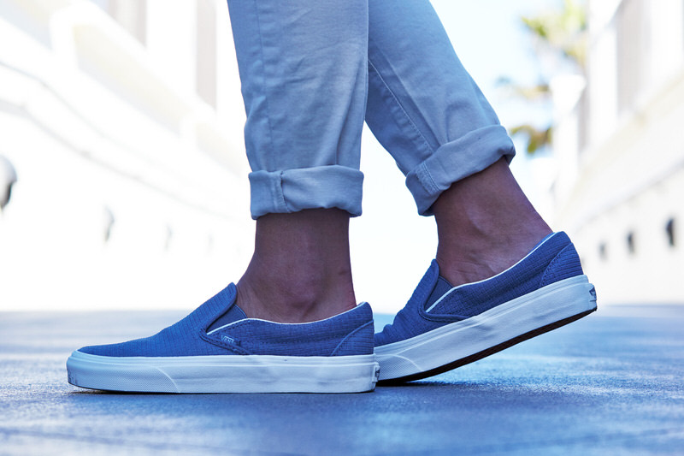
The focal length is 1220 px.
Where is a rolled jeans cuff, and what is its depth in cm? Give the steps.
Pixel: (306, 190)
Edge pixels: (251, 193), (362, 186)
Span in the image = √((362 - 251)² + (193 - 186)²) = 111 px
Actual span ≈ 10.1 cm
Depth = focal length × actual span / span in the image = 1220 × 10.1 / 111 = 111.0 cm
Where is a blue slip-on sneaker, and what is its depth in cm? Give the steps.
Pixel: (236, 356)
Edge pixels: (67, 364), (372, 348)
Span in the image = √((372 - 67)² + (364 - 348)²) = 305 px
Actual span ≈ 28.8 cm
Depth = focal length × actual span / span in the image = 1220 × 28.8 / 305 = 115.2 cm
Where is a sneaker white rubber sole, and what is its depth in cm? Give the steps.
Pixel: (226, 374)
Edge pixels: (69, 374), (377, 374)
Span in the image = 377 - 69 = 308 px
Actual span ≈ 28.9 cm
Depth = focal length × actual span / span in the image = 1220 × 28.9 / 308 = 114.5 cm
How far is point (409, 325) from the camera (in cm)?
122.9
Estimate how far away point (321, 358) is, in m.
1.137
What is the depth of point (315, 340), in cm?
114.8
